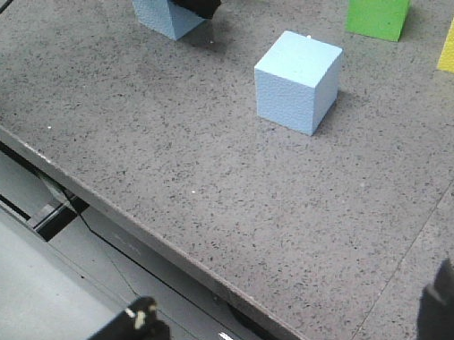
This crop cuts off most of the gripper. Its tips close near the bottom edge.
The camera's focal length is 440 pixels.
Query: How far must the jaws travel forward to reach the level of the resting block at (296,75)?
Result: 11.6 in
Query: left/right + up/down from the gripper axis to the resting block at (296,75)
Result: 0.3 in right, 1.6 in up
